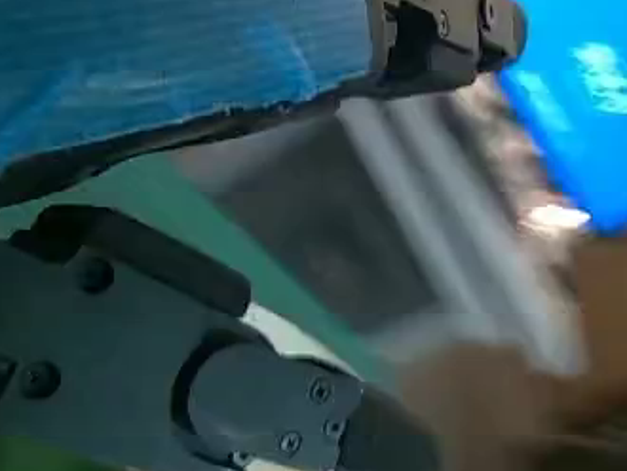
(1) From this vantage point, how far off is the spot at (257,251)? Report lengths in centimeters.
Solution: 60.0 cm
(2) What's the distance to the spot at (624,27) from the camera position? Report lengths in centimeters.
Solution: 138.1 cm
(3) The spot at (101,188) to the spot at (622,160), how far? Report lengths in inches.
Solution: 50.5 in
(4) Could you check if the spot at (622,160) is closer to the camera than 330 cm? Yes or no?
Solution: yes
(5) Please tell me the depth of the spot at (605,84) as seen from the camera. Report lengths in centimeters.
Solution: 142.7 cm
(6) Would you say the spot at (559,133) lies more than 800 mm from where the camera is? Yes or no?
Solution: yes
